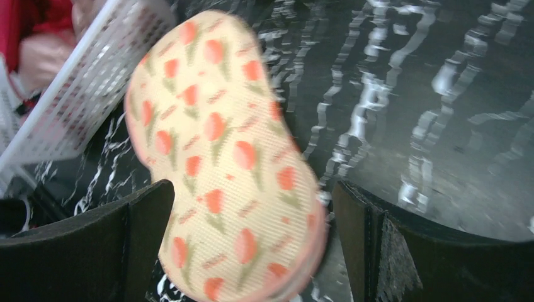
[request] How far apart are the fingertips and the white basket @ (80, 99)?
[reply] 32cm
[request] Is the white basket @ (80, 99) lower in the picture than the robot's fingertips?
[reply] no
